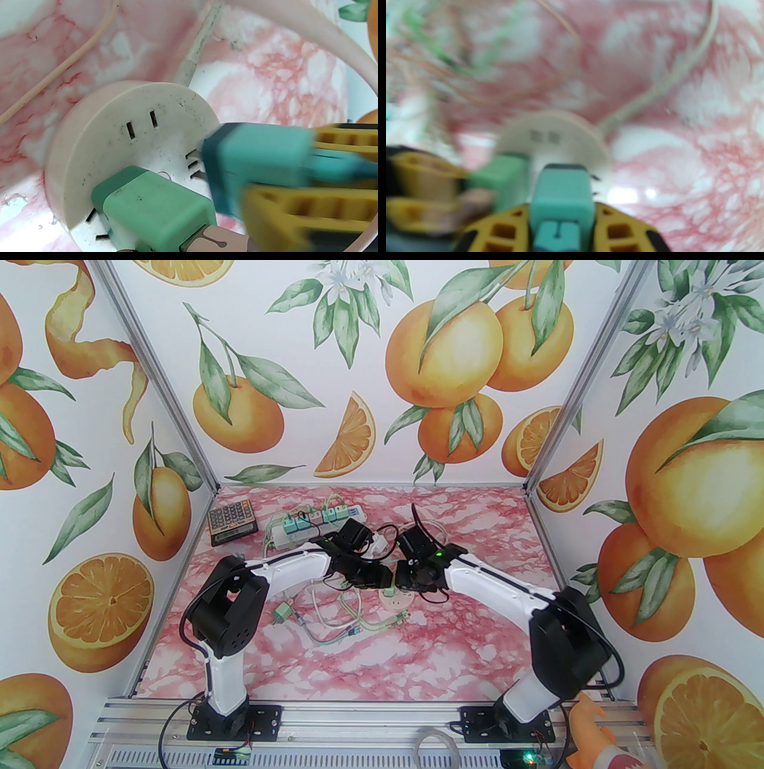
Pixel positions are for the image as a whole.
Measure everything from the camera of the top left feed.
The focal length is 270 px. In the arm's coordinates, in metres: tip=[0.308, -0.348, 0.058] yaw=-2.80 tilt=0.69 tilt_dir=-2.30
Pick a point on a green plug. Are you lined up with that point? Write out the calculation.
Green plug: pixel (158, 212)
Going straight down, the gripper lands at: (155, 251)
Error right in the picture ≈ -0.003 m
Error up in the picture ≈ 0.020 m
Picture right, in the arm's axes = (cos(yaw), sin(yaw)) = (cos(-2.80), sin(-2.80)) = (-0.942, -0.335)
Picture up, in the arm's axes = (-sin(yaw), cos(yaw)) = (0.335, -0.942)
Move = error right * picture right + error up * picture up = -0.003 * (-0.942, -0.335) + 0.020 * (0.335, -0.942) = (0.010, -0.018) m
Goal = tip + move = (0.308, -0.348) + (0.010, -0.018) = (0.318, -0.366) m
Distance to move = sqrt(0.010^2 + (-0.018)^2) = 0.021 m
Lined up (within 0.02 m)? 0.021 >= 0.02, so no
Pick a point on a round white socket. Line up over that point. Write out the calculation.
Round white socket: pixel (158, 101)
Going straight down, the gripper lands at: (155, 251)
Error right in the picture ≈ 0.021 m
Error up in the picture ≈ 0.052 m
Picture right, in the arm's axes = (cos(yaw), sin(yaw)) = (cos(-2.80), sin(-2.80)) = (-0.942, -0.335)
Picture up, in the arm's axes = (-sin(yaw), cos(yaw)) = (0.335, -0.942)
Move = error right * picture right + error up * picture up = 0.021 * (-0.942, -0.335) + 0.052 * (0.335, -0.942) = (-0.002, -0.056) m
Goal = tip + move = (0.308, -0.348) + (-0.002, -0.056) = (0.306, -0.404) m
Distance to move = sqrt((-0.002)^2 + (-0.056)^2) = 0.056 m
Lined up to begin with (within 0.02 m)? 0.056 >= 0.02, so no
